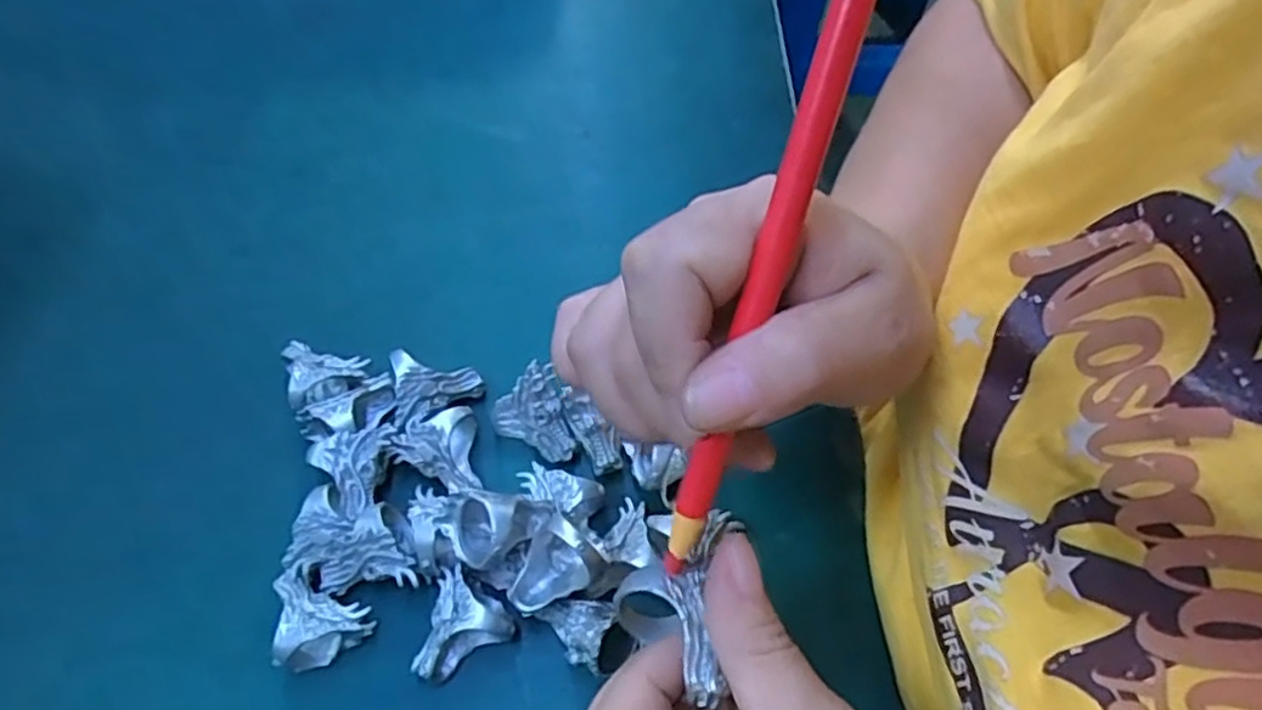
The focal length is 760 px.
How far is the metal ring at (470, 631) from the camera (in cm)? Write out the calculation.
Edge pixels: (491, 596), (419, 678)
True span ≈ 3.9 cm
Span in the image = √((491 - 419)² + (678 - 596)²) = 109 px
Depth = focal length · true span / span in the image = 760 · 3.9 / 109 = 27.2 cm
